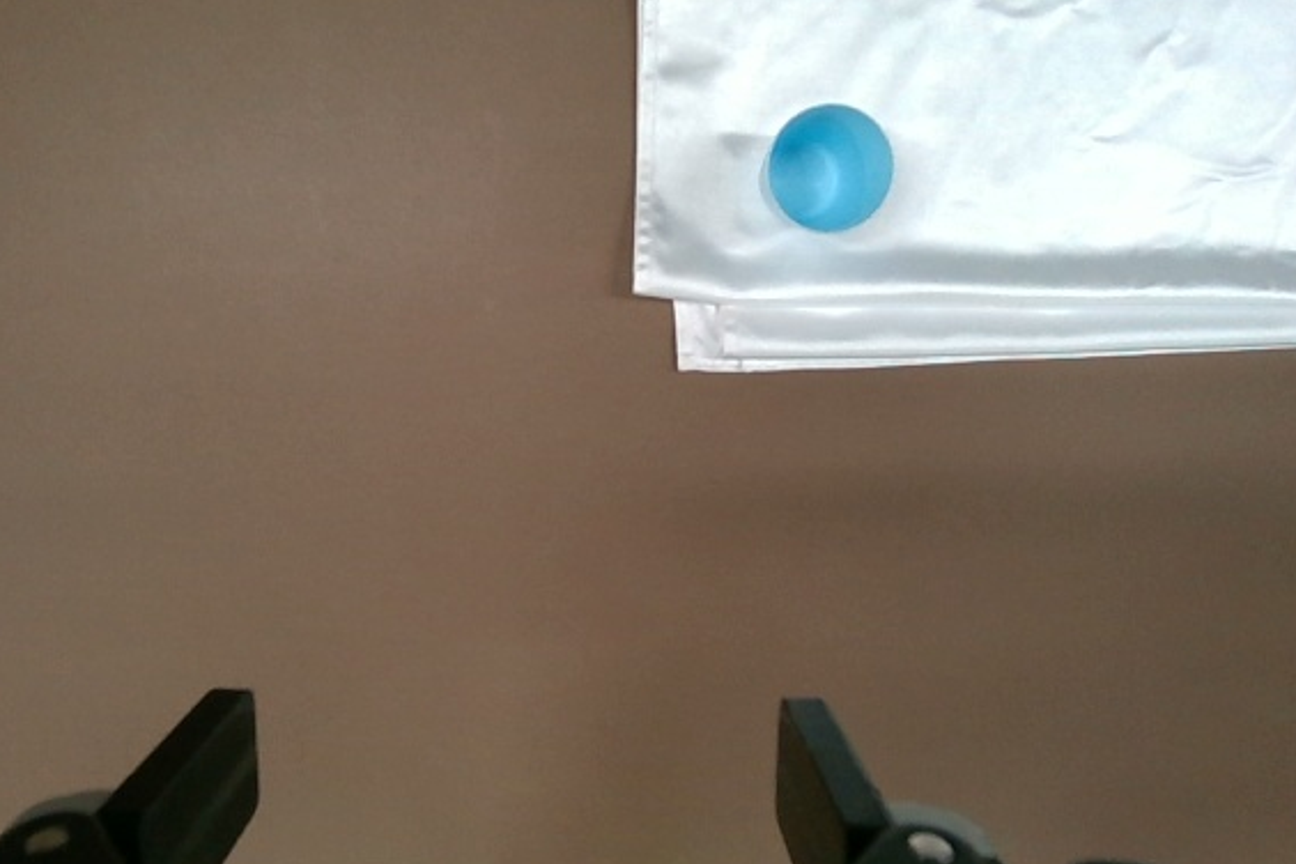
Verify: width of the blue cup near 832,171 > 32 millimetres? yes
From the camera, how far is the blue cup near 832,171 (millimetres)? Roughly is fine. 559
